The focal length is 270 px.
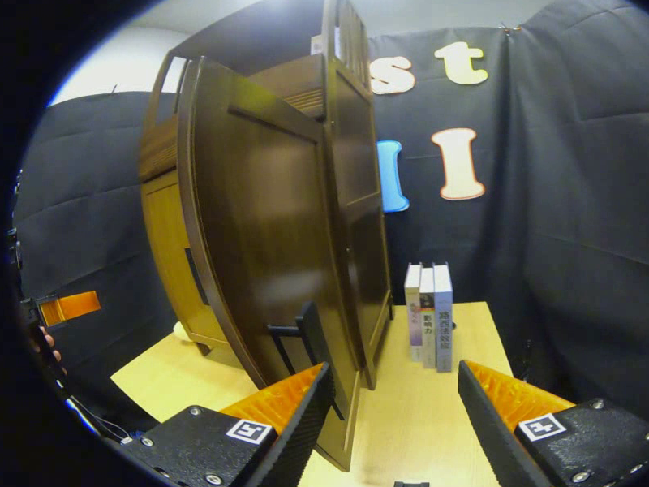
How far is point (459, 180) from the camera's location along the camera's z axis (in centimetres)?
81.4

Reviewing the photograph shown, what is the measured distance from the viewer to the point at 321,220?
360 millimetres

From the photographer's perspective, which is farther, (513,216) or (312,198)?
(513,216)

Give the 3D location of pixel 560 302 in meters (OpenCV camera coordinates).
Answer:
(0.617, 0.183, 0.463)

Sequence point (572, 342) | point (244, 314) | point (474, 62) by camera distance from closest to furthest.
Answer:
point (244, 314)
point (572, 342)
point (474, 62)

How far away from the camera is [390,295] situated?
0.777 metres

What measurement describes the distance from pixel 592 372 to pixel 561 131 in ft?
2.423

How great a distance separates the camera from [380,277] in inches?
25.19

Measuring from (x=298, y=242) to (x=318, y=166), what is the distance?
13.4cm

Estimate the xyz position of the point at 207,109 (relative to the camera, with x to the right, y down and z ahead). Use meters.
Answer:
(-0.078, -0.089, 0.128)

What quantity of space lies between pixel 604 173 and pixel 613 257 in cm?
21.9

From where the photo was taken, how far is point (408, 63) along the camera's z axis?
766mm

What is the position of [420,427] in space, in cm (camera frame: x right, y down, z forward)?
(15.1, 39.8, 35.2)

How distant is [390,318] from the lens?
77.7cm

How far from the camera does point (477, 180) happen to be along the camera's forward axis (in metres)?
0.787

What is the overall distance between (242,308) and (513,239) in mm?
934

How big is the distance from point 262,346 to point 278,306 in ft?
0.155

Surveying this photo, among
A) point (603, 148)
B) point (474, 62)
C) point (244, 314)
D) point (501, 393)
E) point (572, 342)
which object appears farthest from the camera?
point (474, 62)

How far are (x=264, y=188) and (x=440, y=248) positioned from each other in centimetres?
85.6

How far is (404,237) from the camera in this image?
0.960 metres

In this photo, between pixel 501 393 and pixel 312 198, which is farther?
pixel 312 198

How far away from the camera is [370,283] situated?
0.540m
